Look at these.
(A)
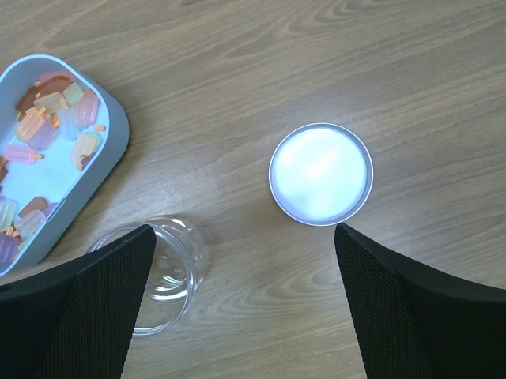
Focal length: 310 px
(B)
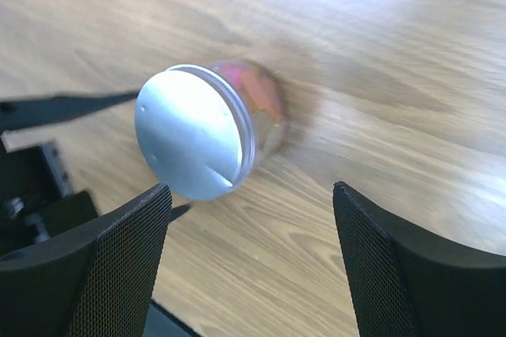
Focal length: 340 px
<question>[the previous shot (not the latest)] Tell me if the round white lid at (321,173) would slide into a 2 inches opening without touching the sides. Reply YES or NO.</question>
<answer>NO</answer>
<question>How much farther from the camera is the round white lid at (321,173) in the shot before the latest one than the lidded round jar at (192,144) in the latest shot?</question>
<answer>2.4 inches</answer>
